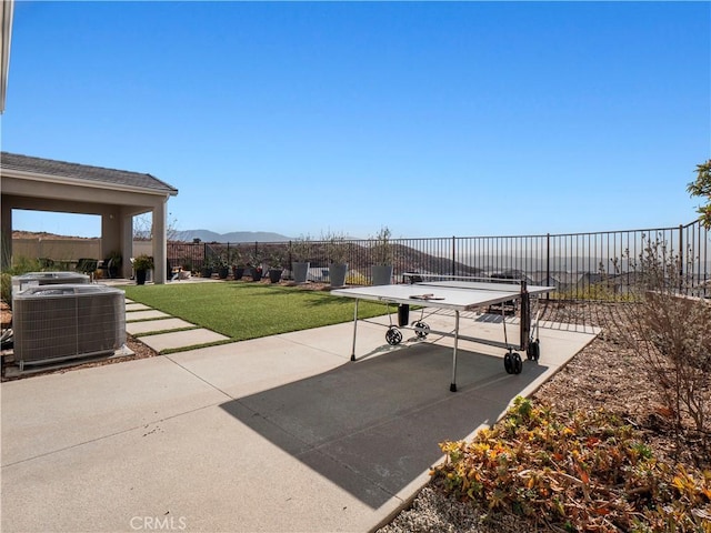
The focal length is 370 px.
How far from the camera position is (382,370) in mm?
4297

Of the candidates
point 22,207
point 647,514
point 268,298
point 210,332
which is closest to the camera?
point 647,514

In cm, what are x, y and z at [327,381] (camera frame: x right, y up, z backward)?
(-30, -122, -390)

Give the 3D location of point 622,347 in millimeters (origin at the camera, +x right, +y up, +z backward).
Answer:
(3780, -1140, -5203)

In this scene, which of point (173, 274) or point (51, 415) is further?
point (173, 274)

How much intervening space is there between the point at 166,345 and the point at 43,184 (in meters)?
10.6

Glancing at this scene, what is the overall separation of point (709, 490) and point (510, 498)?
967mm

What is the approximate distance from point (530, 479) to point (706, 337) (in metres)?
1.70

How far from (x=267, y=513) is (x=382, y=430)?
1.15m

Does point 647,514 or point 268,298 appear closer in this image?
point 647,514

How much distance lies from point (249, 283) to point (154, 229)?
423 cm

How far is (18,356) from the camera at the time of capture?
4.14 m

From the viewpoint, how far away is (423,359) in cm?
479

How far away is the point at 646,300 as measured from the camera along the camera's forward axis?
9.16ft

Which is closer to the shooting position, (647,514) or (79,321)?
(647,514)

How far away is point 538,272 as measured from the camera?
10.5 m

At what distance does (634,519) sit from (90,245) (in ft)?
74.2

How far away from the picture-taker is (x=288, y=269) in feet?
55.2

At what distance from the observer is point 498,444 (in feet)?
7.64

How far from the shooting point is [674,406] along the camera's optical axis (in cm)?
305

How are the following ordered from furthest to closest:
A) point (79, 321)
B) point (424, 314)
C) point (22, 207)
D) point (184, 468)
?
point (22, 207) > point (424, 314) > point (79, 321) > point (184, 468)

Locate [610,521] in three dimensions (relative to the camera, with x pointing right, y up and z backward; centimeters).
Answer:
(123, -123, -178)

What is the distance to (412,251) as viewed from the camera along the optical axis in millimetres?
13211
